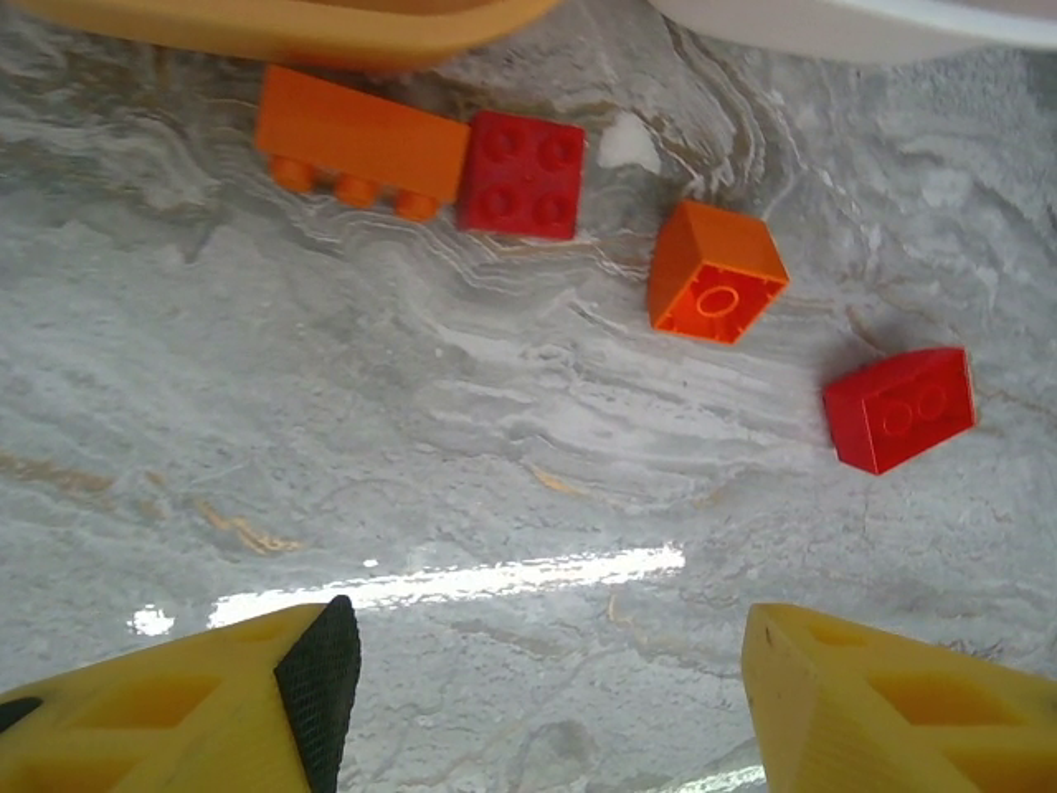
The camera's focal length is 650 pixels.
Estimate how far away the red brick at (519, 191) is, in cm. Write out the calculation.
Physical size ≈ 3.2 cm
Edge pixels: (513, 234), (530, 118)
Size in pixels = sqrt((530 - 513)^2 + (234 - 118)^2) = 117 px
Distance from the camera = focal length * physical size / size in pixels = 650 * 3.2 / 117 = 17.8 cm
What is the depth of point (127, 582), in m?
0.186
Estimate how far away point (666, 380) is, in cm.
22.5
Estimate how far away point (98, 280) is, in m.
0.170
